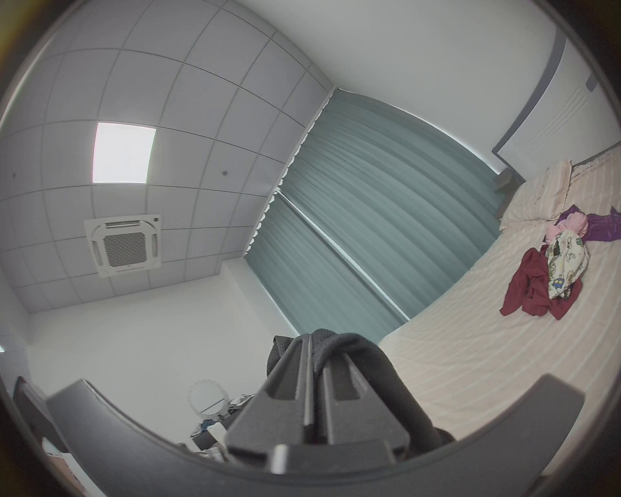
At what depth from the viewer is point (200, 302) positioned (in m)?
2.51

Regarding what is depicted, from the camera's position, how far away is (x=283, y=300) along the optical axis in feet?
9.17

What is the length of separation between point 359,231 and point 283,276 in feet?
4.76

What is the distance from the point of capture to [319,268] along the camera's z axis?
7.610 ft

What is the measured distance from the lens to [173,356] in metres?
1.67

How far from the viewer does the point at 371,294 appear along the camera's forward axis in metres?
1.92

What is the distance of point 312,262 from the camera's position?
2377mm

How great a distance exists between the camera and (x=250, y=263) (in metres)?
3.25

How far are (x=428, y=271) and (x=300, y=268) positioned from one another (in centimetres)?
170.2

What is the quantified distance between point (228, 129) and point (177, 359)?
2998 millimetres

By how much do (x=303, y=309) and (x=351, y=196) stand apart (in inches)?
71.18

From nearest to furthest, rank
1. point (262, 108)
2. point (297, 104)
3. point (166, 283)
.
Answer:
point (262, 108) < point (297, 104) < point (166, 283)

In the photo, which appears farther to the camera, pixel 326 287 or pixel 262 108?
pixel 326 287

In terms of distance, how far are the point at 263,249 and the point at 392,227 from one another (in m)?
2.18

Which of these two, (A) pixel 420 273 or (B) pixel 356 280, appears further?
(B) pixel 356 280

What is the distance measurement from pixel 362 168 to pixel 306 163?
2.822ft

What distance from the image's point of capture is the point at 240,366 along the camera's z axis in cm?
206.9

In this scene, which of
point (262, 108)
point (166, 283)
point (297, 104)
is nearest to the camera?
point (262, 108)

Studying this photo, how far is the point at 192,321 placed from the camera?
2201 mm

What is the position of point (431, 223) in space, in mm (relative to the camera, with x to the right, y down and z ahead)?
(1248, -261, 1469)

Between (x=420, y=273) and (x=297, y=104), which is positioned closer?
(x=420, y=273)

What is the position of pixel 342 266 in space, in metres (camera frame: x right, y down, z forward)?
(0.419, 0.231, 2.108)

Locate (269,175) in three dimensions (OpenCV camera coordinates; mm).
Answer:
(-604, -1104, 2377)
